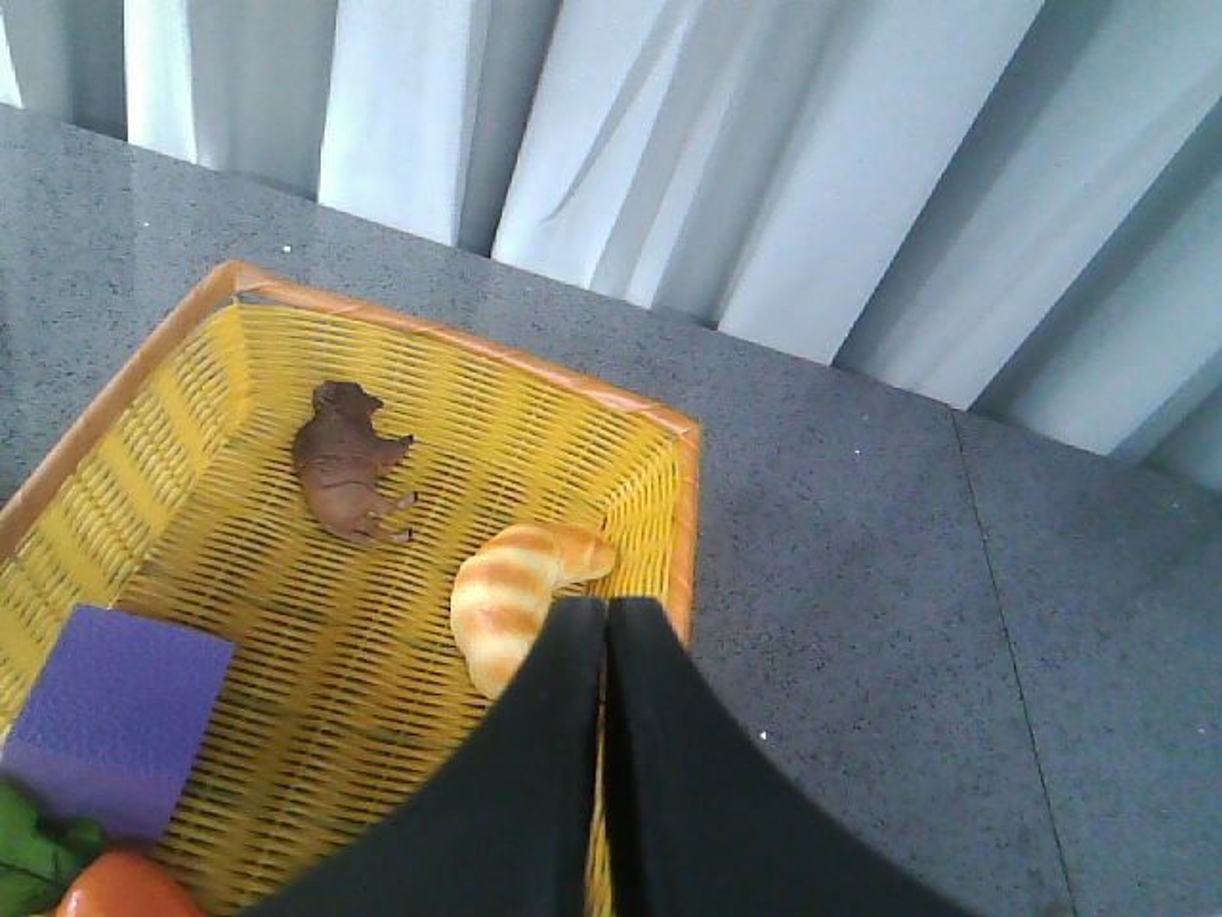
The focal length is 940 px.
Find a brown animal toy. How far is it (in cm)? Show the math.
Position in the image: (354, 478)
Endpoints: (349, 383), (357, 543)
Apparent span = √((357 - 349)² + (543 - 383)²) = 160 px
Physical span ≈ 8.8 cm
Depth = focal length · physical span / apparent span = 940 · 8.8 / 160 = 51.7 cm
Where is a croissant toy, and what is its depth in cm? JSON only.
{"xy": [510, 593], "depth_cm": 45.6}
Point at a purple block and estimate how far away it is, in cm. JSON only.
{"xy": [117, 715], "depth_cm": 34.0}
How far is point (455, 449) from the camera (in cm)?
55.2
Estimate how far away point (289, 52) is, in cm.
64.8
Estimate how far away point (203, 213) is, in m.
0.65
